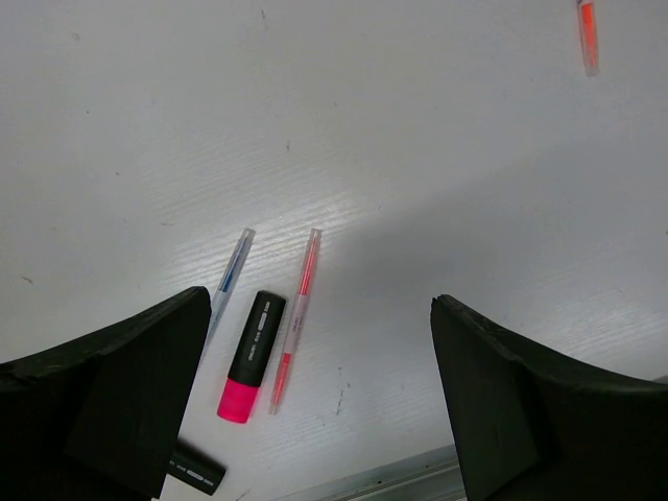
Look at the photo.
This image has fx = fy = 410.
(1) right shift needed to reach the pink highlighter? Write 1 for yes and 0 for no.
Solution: 0
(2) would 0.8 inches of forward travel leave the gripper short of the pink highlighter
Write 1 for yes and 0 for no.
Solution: 1
